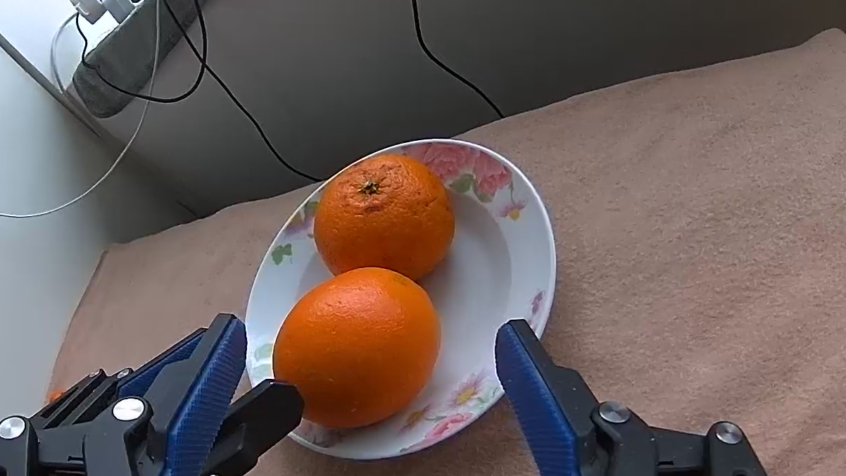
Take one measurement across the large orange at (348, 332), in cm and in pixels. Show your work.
Actual size ≈ 6.1 cm
Opposite edges: (315, 288), (404, 406)
Apparent size = sqrt((404 - 315)^2 + (406 - 288)^2) = 148 px
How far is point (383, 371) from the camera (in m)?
0.155
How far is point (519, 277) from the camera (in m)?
0.182
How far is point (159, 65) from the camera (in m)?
0.434
